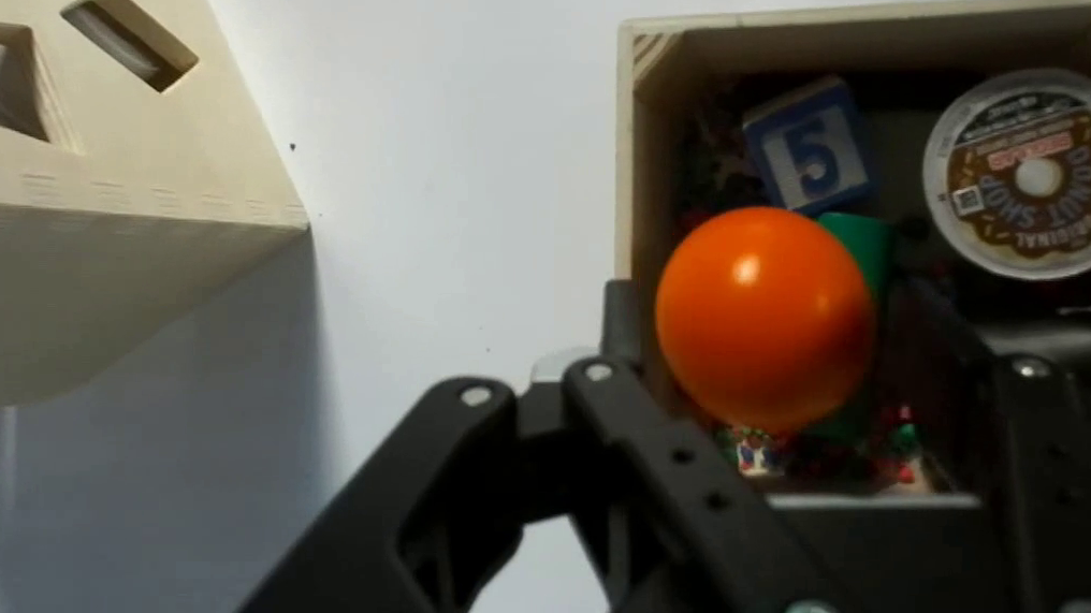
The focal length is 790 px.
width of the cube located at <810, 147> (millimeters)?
29
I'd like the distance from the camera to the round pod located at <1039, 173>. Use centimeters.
18.2
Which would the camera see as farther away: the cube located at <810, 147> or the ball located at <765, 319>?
cube
